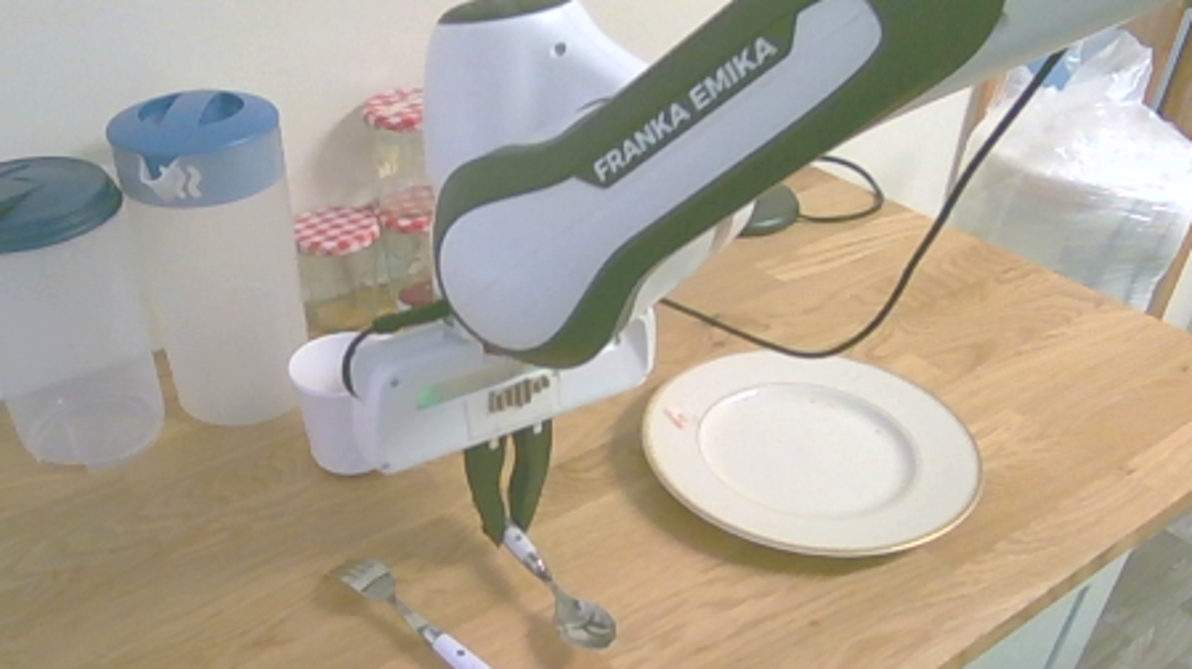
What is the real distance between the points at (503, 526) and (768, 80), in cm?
40.3
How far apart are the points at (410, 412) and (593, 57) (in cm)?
22.0
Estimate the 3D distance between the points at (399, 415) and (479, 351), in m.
0.059
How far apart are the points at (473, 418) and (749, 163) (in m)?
0.293
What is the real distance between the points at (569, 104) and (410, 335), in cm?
15.9
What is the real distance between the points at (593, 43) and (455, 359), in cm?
18.8
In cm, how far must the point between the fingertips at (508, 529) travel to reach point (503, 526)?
2.1
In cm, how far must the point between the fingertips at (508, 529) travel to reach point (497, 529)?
2.3
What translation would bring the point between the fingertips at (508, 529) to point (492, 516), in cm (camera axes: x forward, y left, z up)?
-2.9, 1.1, 1.2
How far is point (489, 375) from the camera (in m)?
0.620
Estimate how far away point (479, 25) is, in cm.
49.5
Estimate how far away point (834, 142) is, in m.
0.357
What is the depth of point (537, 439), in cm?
67.3
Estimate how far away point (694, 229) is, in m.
0.392
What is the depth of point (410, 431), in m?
0.607
